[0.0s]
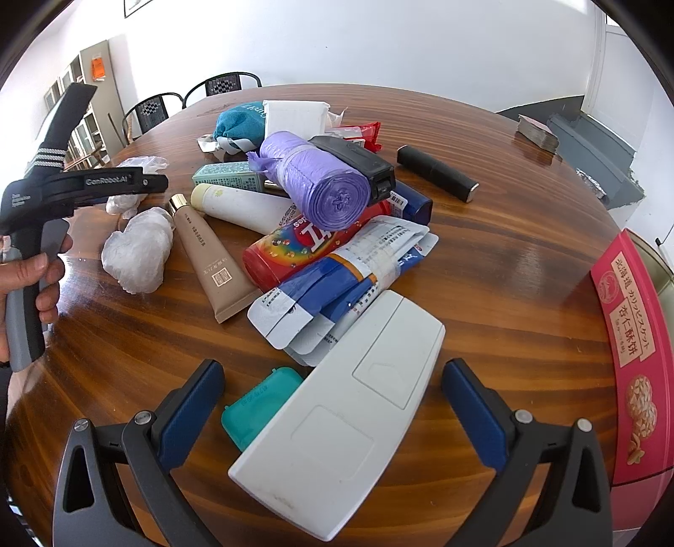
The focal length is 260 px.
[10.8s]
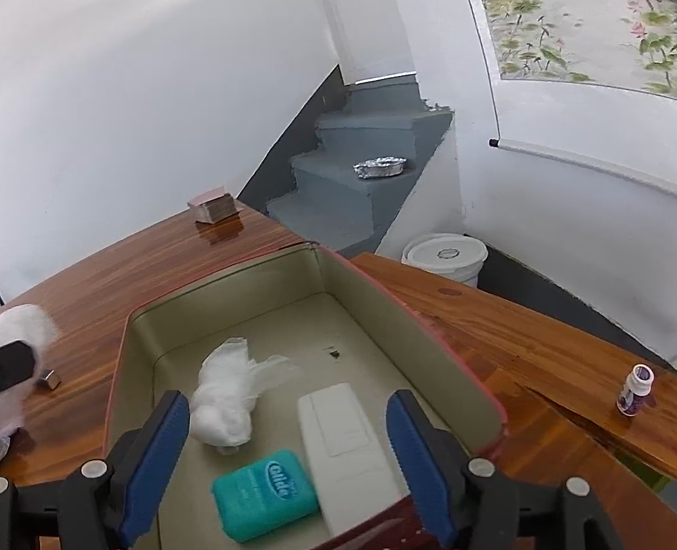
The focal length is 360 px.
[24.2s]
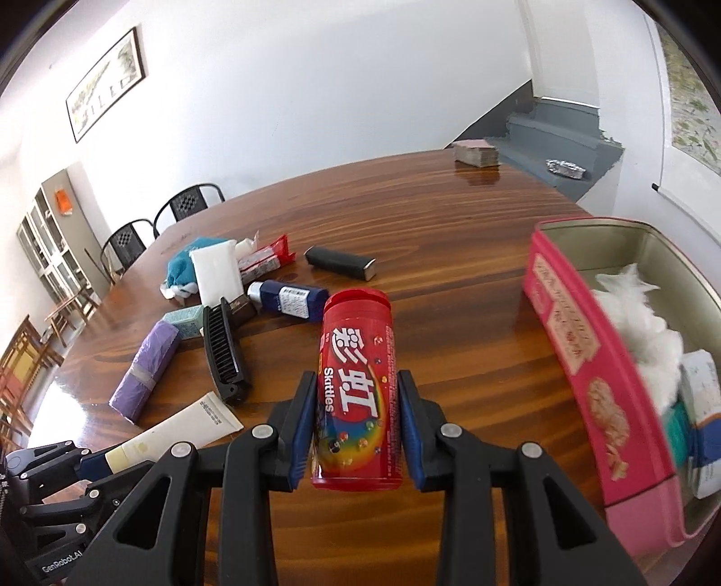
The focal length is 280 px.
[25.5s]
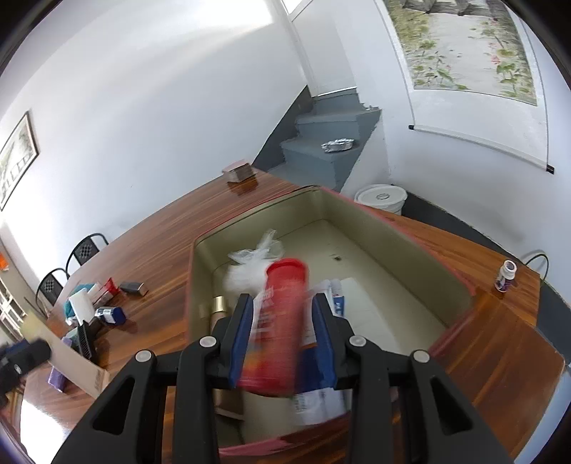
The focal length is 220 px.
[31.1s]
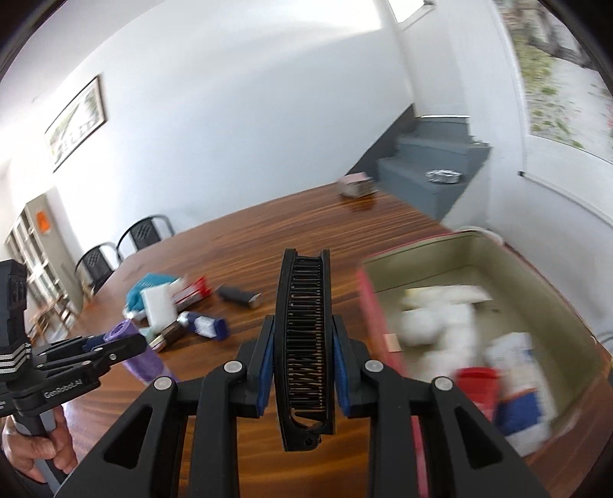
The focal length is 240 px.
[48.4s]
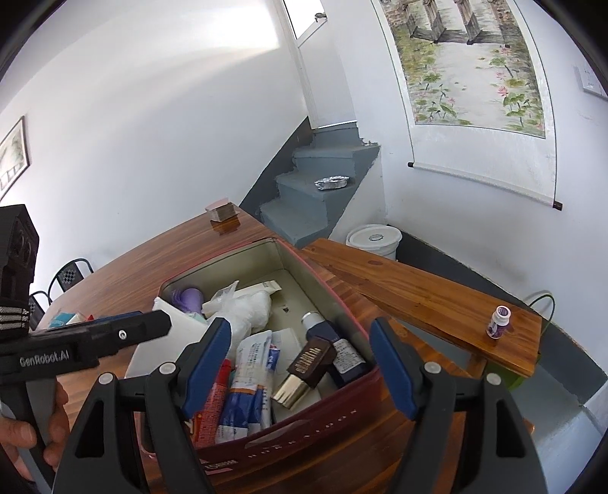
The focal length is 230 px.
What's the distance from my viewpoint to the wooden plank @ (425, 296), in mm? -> approximately 630 mm
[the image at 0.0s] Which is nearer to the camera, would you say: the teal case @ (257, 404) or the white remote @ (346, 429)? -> the white remote
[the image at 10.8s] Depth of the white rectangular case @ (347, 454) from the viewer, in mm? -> approximately 170 mm
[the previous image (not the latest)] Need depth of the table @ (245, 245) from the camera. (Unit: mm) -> approximately 524 mm
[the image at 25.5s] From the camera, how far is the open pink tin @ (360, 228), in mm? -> approximately 224 mm
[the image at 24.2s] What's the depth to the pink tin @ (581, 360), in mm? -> approximately 126 mm
